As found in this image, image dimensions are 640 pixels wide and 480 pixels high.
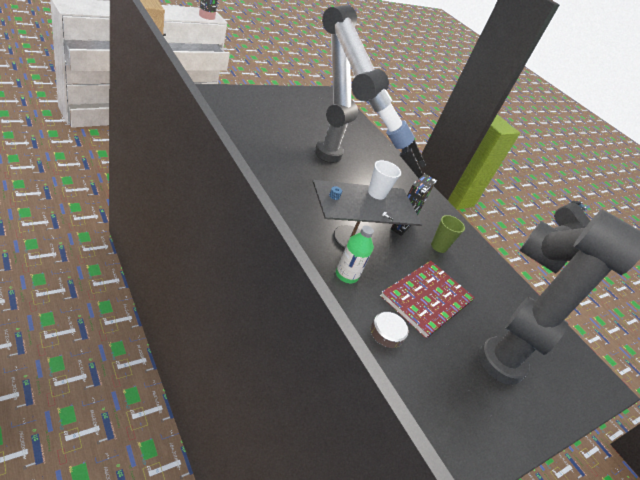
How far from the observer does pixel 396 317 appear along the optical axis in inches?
46.36

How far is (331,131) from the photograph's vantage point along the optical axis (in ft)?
5.302

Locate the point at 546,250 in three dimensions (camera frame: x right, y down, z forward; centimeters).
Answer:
(52.2, 2.4, 113.1)

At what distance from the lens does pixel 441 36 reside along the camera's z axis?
224.68 inches

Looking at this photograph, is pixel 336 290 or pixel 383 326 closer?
pixel 383 326

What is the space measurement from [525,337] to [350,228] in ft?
1.825

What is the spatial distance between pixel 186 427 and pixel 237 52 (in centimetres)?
308.5

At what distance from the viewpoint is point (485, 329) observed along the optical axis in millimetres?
1286

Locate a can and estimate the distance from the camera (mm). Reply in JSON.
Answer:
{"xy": [389, 330], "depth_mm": 1141}

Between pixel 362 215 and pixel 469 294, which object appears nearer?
pixel 362 215

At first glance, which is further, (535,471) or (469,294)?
(535,471)

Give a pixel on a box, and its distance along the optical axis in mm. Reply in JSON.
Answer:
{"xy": [416, 199], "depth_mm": 1394}

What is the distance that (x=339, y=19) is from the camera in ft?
4.660

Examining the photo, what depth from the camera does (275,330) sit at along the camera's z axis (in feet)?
2.776

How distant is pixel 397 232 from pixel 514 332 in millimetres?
487

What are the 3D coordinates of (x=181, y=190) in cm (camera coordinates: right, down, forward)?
(-33.1, -11.8, 117.2)

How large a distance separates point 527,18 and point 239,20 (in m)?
2.825

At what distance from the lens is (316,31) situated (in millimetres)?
4644

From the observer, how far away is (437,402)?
3.525 ft
